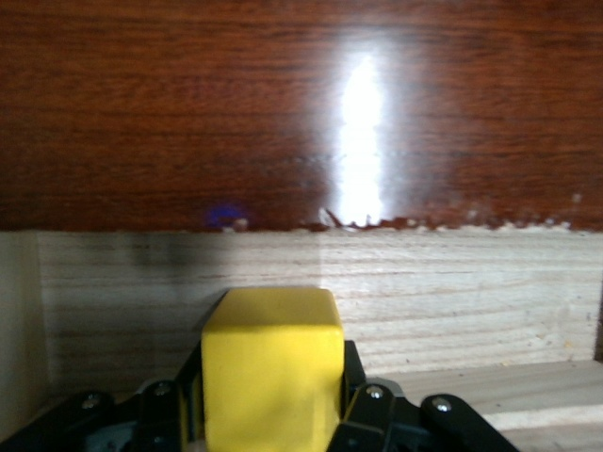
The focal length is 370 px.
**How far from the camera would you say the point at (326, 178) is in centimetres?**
9.2 cm

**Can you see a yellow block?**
yes

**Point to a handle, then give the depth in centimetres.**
can't see any handle

